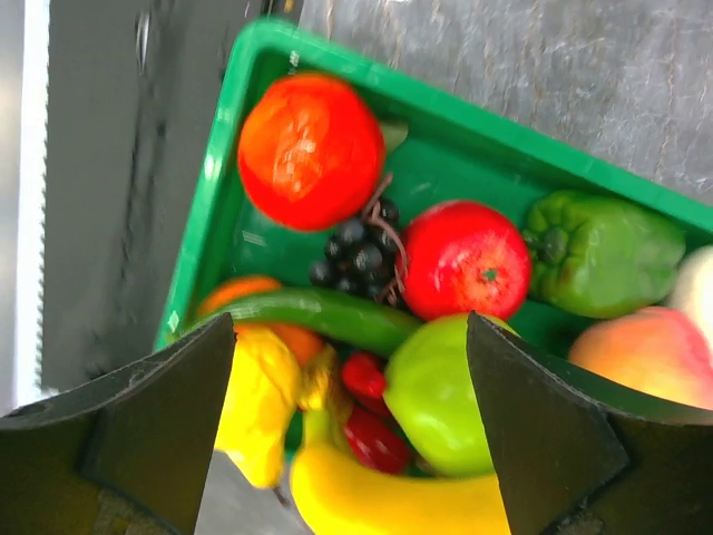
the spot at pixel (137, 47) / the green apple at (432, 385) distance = 24.7 centimetres
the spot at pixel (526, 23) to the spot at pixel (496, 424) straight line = 23.8 centimetres
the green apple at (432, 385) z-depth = 18.5 centimetres
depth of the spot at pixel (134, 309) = 30.9 centimetres
